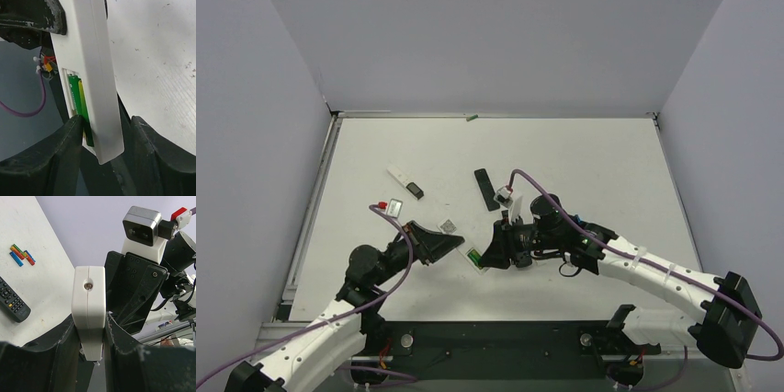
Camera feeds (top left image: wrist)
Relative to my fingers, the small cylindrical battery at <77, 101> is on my left.
